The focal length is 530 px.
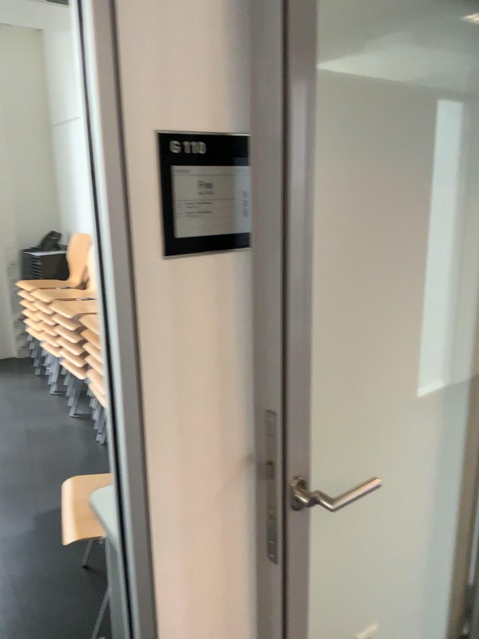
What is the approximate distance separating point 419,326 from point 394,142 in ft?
1.60

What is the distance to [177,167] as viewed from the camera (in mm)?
925

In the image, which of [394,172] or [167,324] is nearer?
[167,324]

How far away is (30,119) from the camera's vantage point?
232cm

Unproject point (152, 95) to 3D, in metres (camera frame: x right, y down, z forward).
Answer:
(-0.14, -0.36, 0.88)

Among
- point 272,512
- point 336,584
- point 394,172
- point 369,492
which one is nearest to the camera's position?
point 272,512

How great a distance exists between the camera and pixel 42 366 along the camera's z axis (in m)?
2.47

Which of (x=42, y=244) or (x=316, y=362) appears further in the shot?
(x=42, y=244)

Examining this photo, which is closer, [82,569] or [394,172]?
[394,172]

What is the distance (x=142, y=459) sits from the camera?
1018mm

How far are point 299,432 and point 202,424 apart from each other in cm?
21

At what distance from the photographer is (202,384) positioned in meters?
1.05

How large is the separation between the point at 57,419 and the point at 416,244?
1.94m

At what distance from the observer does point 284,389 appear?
97cm

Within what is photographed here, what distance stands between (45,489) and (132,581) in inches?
74.6

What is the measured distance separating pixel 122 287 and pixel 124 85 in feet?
1.08

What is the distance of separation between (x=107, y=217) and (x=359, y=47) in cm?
66

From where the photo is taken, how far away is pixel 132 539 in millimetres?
1048

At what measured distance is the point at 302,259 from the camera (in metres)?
0.91

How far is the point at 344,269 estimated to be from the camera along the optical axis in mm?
1212

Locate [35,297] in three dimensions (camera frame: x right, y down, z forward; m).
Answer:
(-0.93, -0.07, 2.43)

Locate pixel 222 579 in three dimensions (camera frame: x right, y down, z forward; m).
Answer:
(-0.04, 0.59, 1.18)

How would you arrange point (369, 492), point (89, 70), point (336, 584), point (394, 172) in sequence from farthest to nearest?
point (336, 584)
point (394, 172)
point (369, 492)
point (89, 70)
